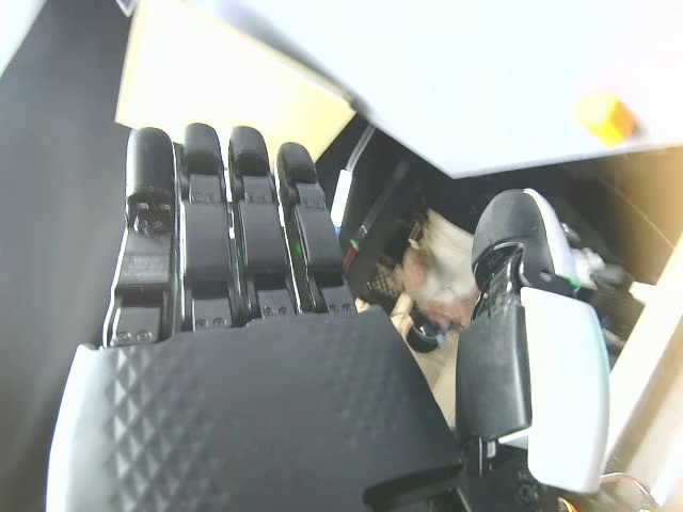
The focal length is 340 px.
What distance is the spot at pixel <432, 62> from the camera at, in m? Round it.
0.31 m from the camera.
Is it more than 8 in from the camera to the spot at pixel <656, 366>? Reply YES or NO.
YES.
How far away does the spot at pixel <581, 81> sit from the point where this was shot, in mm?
The spot at pixel <581, 81> sits about 246 mm away.
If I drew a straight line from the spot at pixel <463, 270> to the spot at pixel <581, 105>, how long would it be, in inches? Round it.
Around 47 in, point to point.
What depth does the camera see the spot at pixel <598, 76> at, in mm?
I'd say 234 mm.
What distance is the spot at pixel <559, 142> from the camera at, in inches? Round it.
13 in, roughly.
